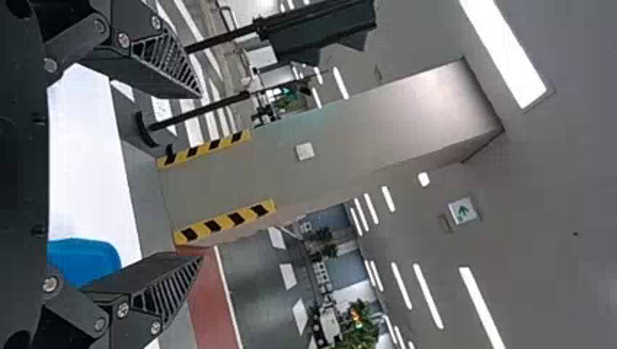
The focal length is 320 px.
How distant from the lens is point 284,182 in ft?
8.041

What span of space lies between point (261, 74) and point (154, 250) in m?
10.042

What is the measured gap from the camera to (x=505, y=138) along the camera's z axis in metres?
2.485

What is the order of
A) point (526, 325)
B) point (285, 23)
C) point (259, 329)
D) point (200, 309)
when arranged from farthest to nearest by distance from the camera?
point (259, 329) > point (526, 325) > point (200, 309) > point (285, 23)

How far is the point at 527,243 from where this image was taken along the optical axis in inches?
104.82

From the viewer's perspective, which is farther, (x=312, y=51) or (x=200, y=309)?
(x=200, y=309)

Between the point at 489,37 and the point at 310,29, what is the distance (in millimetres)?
1283

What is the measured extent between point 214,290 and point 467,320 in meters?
3.786

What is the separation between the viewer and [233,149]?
256.0cm

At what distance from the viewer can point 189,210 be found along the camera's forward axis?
2.438 meters

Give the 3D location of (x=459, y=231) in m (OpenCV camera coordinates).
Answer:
(1.801, 0.730, 3.890)

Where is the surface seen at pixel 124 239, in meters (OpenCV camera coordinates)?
(-0.330, 0.116, 0.548)

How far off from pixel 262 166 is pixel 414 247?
14.959ft

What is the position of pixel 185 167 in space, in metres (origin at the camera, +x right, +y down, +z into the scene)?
(-1.030, -0.041, 2.540)

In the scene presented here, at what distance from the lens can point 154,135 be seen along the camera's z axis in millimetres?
2697

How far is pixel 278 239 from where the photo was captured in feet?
25.965

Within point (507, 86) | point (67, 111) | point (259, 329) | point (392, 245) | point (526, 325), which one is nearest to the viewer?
point (67, 111)

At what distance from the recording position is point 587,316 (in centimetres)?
228.7

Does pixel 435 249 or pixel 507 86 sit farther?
pixel 435 249

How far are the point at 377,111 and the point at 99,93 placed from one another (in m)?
2.189

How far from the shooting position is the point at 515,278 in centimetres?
302.6

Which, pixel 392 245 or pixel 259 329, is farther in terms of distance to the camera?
pixel 392 245

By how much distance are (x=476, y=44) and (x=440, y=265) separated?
11.857 feet
